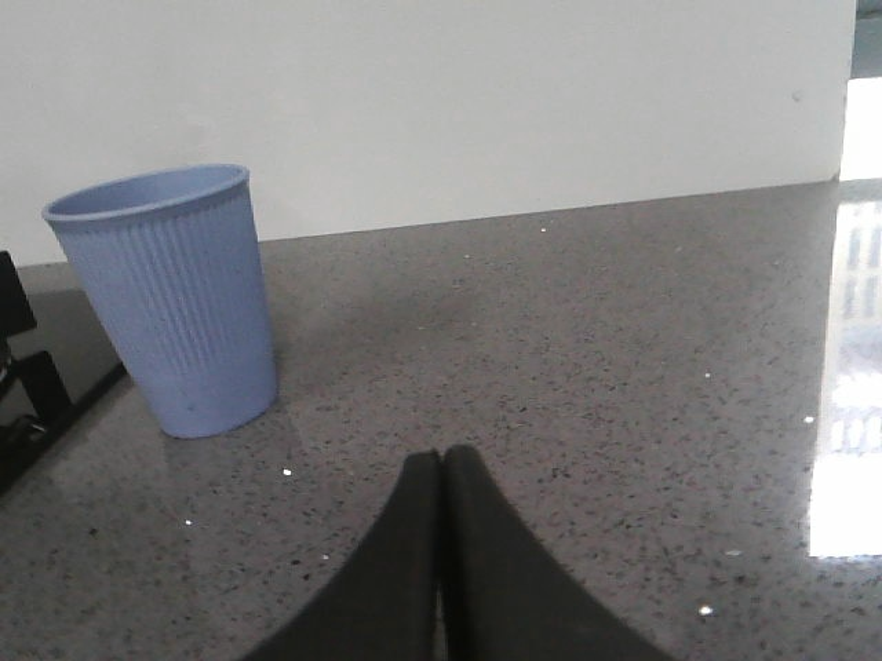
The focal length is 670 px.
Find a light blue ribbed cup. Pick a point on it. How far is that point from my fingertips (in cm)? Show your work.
Where the fingertips would meet: at (450, 499), depth ≈ 11.7 cm
Light blue ribbed cup: at (160, 244), depth ≈ 26.0 cm
Forward = object depth − fingertip depth = 26.0 − 11.7 = 14.3 cm
Right of the fingertips ≈ -11.0 cm
Down from the fingertips ≈ -5.9 cm
Straight-line distance = √(forward² + right² + down²) = √(14.3² + (-11.0)² + (-5.9)²) = 19.0 cm
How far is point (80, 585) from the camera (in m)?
0.230
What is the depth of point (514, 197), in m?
0.552
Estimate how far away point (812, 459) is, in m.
0.236
